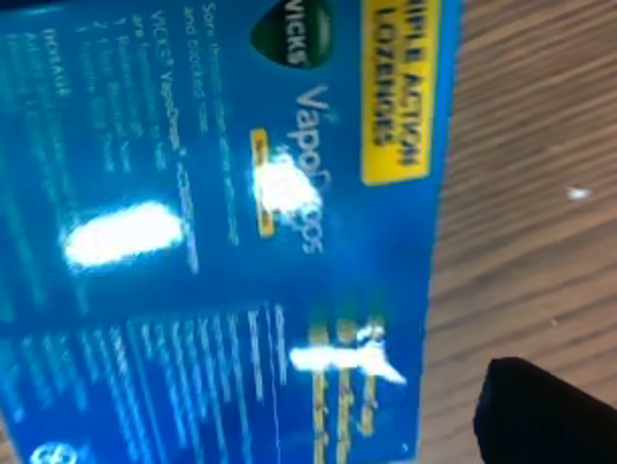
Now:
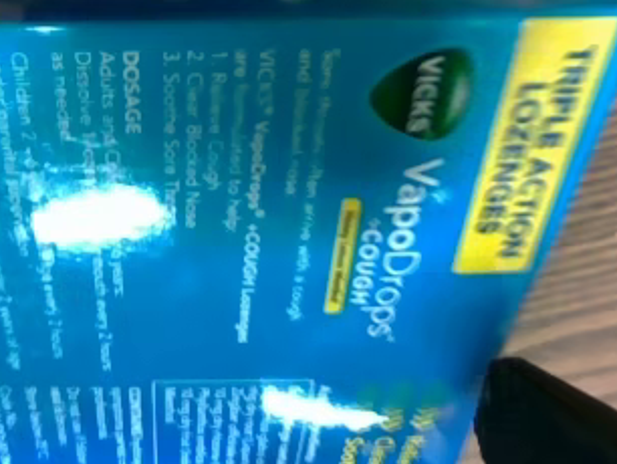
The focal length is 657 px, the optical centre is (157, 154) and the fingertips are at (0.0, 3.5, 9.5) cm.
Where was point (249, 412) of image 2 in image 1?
[217, 340]
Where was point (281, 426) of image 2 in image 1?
[250, 350]
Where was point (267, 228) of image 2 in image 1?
[192, 165]
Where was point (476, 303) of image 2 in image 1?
[392, 210]
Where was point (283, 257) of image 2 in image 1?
[212, 189]
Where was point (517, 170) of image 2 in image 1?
[393, 86]
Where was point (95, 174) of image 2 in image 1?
[41, 136]
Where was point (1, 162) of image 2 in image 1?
out of view
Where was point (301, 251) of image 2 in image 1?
[226, 181]
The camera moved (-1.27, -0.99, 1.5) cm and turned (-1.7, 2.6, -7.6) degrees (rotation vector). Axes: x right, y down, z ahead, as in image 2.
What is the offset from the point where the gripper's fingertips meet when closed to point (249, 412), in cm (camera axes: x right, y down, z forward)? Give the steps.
In image 1: (217, 340)
Lens distortion: small
Without the rotation = (217, 340) rotated by (1.7, -2.6, 7.6) degrees = (163, 323)
Parallax in y = 323 − 412 = -89 px
Pixels from centre = 323 − 154 = 169 px
Depth = (focal length × move down − pixels from centre × move ahead) / parallax = (657 × (-0.99) − 169 × 1.5) / (-89) = (-650.43 − 253.5) / (-89) = -903.93 / (-89) = 10.2 cm
Right of the camera = (x − centre x) × depth / focal length = (249 − 157) × 10.2 / 657 = 1.4 cm
Down from the camera = (y − centre y) × depth / focal length = (412 − 154) × 10.2 / 657 = 4.0 cm
Offset = (right, down, depth) − fingertips = (1.4, 4.0, 10.2) − (0.0, 3.5, 9.5) = (1.4, 0.5, 0.7) cm
If I closed now, would that point be between the fingertips? yes
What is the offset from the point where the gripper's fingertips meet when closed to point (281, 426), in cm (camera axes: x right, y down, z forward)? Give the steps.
In image 1: (250, 350)
Lens distortion: small
Without the rotation = (250, 350) rotated by (1.7, -2.6, 7.6) degrees = (194, 337)
Parallax in y = 337 − 426 = -89 px
Pixels from centre = 337 − 154 = 183 px
Depth = (focal length × move down − pixels from centre × move ahead) / parallax = (657 × (-0.99) − 183 × 1.5) / (-89) = (-650.43 − 274.5) / (-89) = -924.93 / (-89) = 10.4 cm
Right of the camera = (x − centre x) × depth / focal length = (281 − 157) × 10.4 / 657 = 2.0 cm
Down from the camera = (y − centre y) × depth / focal length = (426 − 154) × 10.4 / 657 = 4.3 cm
Offset = (right, down, depth) − fingertips = (2.0, 4.3, 10.4) − (0.0, 3.5, 9.5) = (2.0, 0.8, 0.9) cm
If I closed now, would that point be between the fingertips? maybe
